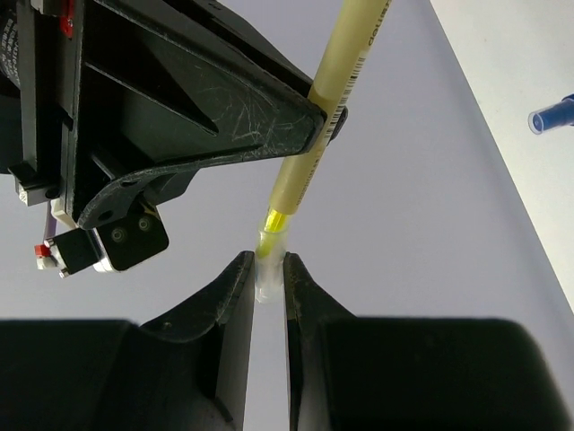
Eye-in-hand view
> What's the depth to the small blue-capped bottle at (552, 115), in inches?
9.5
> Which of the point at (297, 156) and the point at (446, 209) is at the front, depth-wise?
point at (297, 156)
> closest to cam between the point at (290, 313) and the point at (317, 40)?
point at (290, 313)
